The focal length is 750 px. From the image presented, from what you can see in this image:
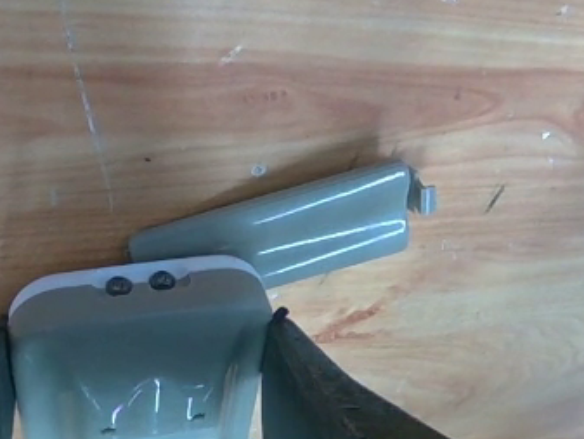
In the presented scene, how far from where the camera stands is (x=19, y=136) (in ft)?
0.39

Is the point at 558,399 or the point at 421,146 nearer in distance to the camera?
the point at 421,146

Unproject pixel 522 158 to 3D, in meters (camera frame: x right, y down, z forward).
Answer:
(0.050, -0.013, 0.179)

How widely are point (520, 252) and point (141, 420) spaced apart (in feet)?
0.36

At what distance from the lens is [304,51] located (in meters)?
0.13

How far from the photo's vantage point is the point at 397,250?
0.550ft

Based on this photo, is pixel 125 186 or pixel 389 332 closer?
pixel 125 186

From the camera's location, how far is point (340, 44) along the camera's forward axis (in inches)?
5.37

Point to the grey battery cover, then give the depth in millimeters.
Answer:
[281, 226], 151 millimeters

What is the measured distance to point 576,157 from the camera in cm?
18.7

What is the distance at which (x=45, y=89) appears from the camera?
0.376ft

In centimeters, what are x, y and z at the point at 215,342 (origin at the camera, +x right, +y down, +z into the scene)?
(-1.4, 2.3, 13.7)

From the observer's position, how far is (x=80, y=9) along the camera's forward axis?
4.32 inches

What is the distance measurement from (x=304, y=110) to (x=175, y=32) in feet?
0.10

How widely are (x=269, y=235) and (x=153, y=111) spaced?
38 mm

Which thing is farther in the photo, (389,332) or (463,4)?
(389,332)

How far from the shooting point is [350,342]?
0.642 feet

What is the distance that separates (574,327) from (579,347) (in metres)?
0.01

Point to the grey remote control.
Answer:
(139, 413)
